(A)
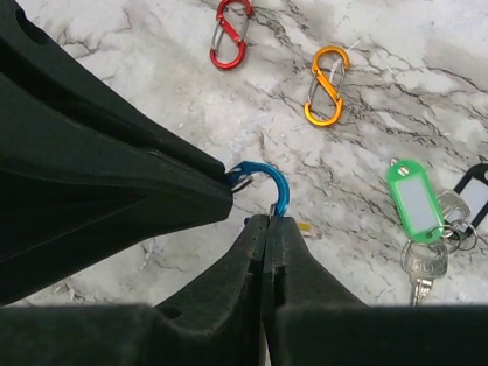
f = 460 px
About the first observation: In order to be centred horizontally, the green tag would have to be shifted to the left.
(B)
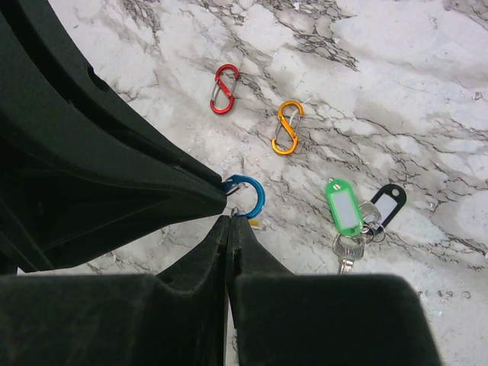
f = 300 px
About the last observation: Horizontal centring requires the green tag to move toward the left.
